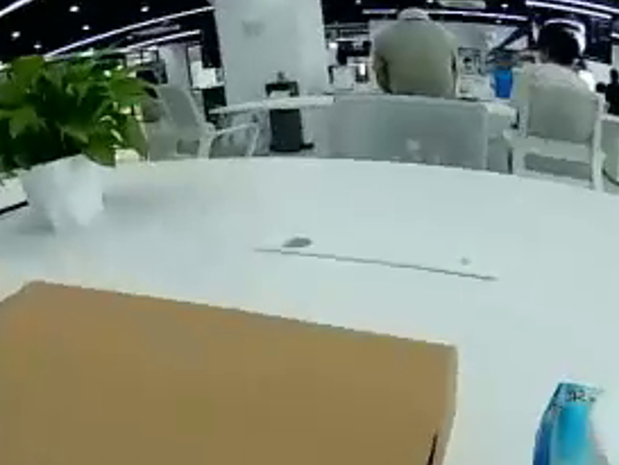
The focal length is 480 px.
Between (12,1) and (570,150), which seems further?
(12,1)

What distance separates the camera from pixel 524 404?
1.022 ft

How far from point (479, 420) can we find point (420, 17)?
269.0 centimetres

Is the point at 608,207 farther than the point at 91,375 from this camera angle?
Yes

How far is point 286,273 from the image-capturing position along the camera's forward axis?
0.54 meters

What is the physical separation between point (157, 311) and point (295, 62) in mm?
5544

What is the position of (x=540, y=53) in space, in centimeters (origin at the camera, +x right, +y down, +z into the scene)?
(134.1, -108.0, 238.3)

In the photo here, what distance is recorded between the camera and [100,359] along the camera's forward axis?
0.701 ft

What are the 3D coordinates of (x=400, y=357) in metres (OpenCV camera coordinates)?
(0.042, 0.054, 0.209)

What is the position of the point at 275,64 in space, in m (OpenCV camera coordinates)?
(-0.318, -2.001, 5.435)

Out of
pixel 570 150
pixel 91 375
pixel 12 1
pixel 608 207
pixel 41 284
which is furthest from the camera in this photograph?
pixel 12 1

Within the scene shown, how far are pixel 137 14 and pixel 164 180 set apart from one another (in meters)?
6.12

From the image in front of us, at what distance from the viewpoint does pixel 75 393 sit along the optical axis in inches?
7.38

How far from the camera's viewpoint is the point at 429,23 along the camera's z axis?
251.0 centimetres

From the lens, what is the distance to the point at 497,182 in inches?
38.32

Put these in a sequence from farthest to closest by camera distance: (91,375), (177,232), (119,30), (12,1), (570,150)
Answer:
(119,30) → (12,1) → (570,150) → (177,232) → (91,375)

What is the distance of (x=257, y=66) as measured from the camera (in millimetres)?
5499

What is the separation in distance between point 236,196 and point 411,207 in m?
0.32

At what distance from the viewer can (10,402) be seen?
181 millimetres

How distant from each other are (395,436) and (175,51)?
6741 mm

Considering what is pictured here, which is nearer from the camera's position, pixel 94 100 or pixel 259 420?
pixel 259 420

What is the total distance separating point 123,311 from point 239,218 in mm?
492

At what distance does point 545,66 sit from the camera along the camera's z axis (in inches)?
87.74
